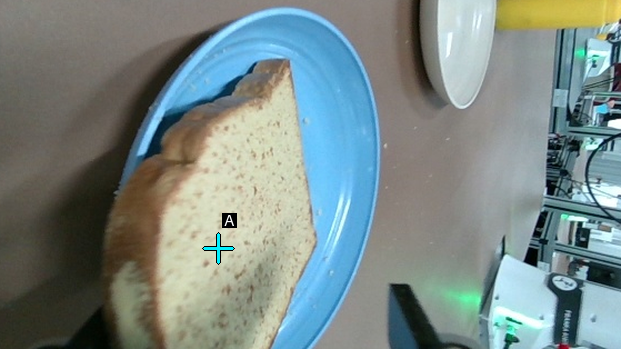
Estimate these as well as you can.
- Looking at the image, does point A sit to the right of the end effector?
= No
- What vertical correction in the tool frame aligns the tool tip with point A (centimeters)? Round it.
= up by 2
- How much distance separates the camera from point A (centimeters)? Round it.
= 15
